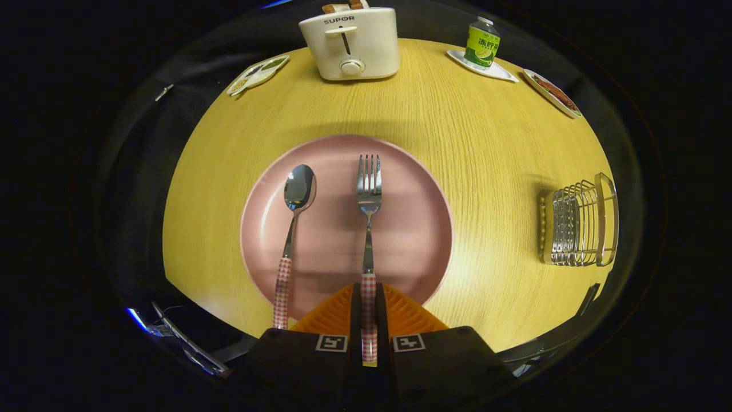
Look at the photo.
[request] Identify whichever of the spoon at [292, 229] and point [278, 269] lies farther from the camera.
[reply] The spoon at [292, 229] is the farther one.
